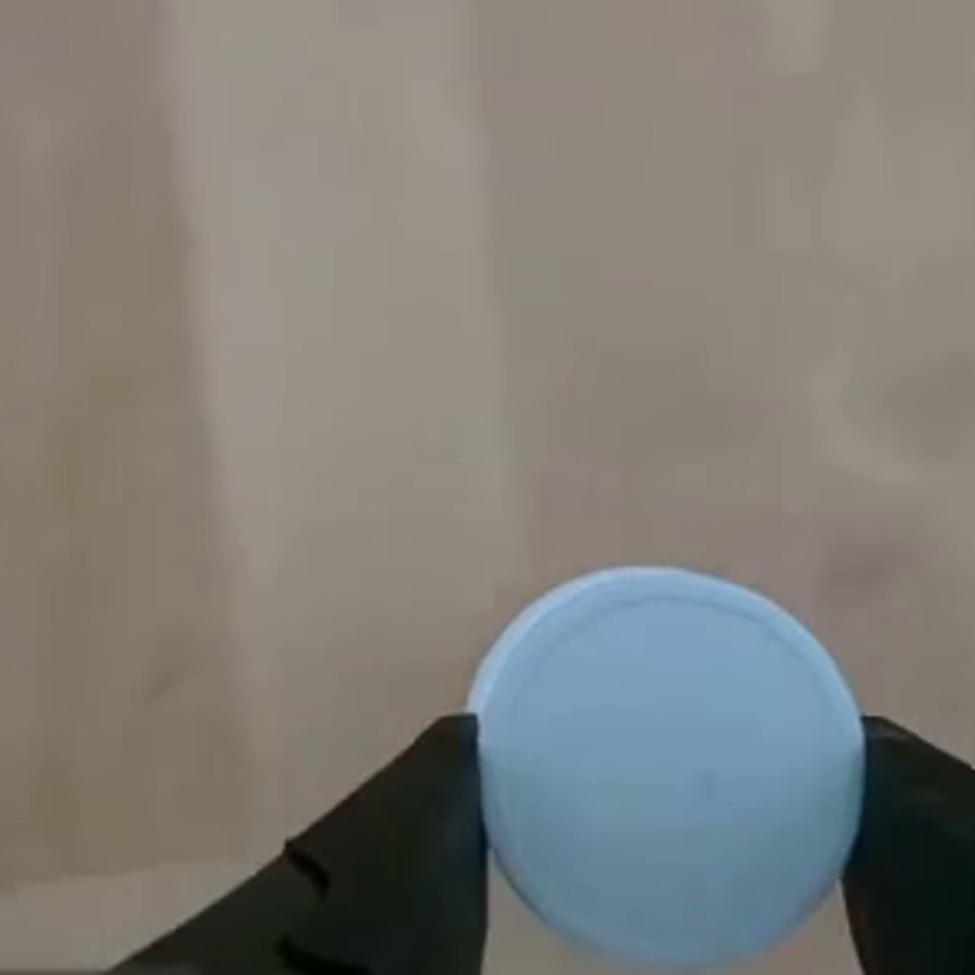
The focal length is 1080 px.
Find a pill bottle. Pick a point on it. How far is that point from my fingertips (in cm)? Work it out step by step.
Where the fingertips would meet: pixel (657, 760), depth ≈ 10.9 cm
Pill bottle: pixel (671, 764), depth ≈ 10.1 cm
Ahead = object depth - fingertip depth = 10.1 - 10.9 = -0.8 cm
Right of the fingertips ≈ 0.1 cm
Down from the fingertips ≈ -0.1 cm
Straight-line distance = √(ahead² + right² + down²) = √((-0.8)² + 0.1² + (-0.1)²) = 0.8 cm
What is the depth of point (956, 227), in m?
0.177
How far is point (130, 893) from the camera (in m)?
0.163
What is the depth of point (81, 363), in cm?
17.1
